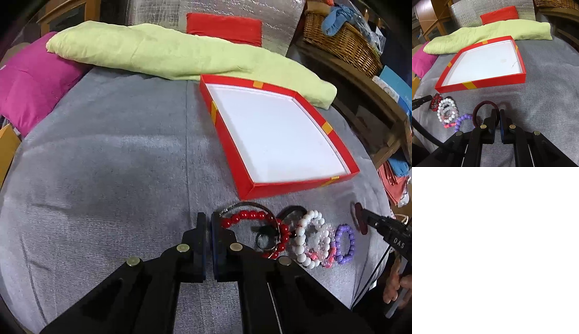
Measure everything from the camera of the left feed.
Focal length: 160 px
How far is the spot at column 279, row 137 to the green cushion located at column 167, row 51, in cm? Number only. 29.0
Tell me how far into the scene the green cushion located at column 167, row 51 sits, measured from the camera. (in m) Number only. 0.256
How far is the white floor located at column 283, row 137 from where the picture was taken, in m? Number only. 0.224
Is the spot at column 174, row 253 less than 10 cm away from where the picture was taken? Yes
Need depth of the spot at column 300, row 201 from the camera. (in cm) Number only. 16.6
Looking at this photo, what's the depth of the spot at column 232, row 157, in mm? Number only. 167
